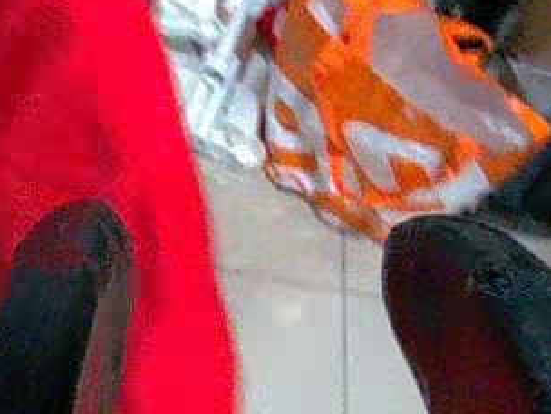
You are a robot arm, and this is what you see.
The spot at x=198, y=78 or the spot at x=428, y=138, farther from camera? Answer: spot at x=198, y=78
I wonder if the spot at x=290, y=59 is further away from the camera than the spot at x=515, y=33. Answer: no
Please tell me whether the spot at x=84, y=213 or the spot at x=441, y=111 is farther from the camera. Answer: spot at x=441, y=111
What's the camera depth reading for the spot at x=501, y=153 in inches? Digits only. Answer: 34.8
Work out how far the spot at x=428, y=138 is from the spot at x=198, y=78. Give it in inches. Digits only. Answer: 14.4
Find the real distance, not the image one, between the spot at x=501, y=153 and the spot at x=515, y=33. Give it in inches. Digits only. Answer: 12.0
